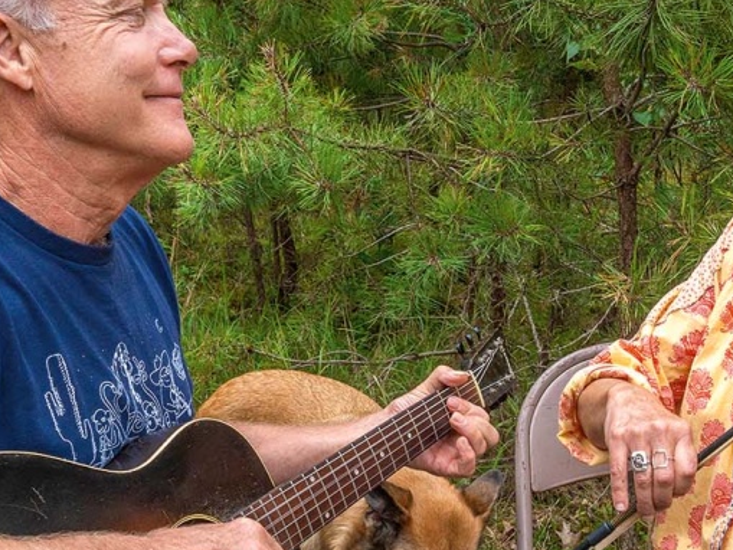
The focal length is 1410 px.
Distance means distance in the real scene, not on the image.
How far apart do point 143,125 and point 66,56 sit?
15cm

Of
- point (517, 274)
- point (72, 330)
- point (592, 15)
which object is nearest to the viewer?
point (72, 330)

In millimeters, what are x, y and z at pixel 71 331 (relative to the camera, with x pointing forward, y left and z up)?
(2166, 440, -88)

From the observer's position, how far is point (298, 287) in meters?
4.49

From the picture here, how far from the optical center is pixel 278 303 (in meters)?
4.52

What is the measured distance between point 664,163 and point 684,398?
3.86 feet

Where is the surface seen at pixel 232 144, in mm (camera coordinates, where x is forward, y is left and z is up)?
(3285, 299, 290)

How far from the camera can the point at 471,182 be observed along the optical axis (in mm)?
3442

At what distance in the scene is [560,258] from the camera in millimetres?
3682

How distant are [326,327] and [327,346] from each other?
0.18 ft

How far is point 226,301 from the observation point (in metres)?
4.35

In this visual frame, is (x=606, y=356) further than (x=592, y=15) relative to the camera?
No

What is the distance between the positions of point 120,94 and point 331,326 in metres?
2.19

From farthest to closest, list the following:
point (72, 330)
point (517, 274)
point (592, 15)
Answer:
point (517, 274), point (592, 15), point (72, 330)

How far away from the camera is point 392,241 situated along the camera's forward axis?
4141 mm

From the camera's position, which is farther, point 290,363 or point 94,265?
point 290,363

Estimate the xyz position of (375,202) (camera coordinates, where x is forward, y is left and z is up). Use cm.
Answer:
(371, -3, 19)

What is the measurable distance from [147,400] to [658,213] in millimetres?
1580

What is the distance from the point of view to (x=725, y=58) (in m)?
3.00

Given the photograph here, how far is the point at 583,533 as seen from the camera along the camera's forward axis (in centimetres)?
368

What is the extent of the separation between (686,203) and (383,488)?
96cm

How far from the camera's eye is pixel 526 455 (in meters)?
2.69

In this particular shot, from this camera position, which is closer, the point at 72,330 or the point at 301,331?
the point at 72,330
